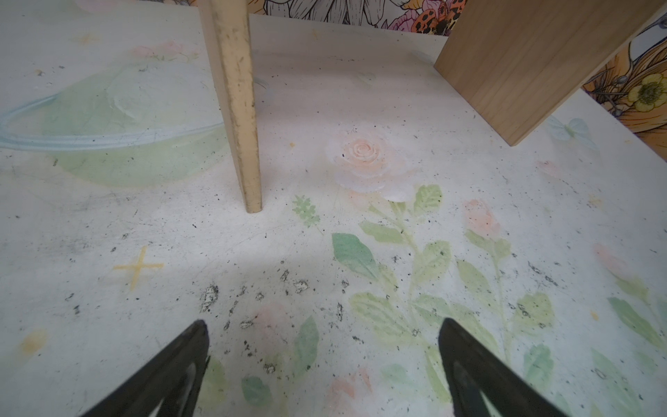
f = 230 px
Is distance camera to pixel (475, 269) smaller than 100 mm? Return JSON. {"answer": false}
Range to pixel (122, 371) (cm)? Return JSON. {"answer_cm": 14.8}
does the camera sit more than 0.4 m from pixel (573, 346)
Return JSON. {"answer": false}
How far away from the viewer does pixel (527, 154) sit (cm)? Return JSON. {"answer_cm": 34.9}
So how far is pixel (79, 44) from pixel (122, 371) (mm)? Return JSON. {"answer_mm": 378}
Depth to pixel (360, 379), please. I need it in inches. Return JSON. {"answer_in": 6.6}
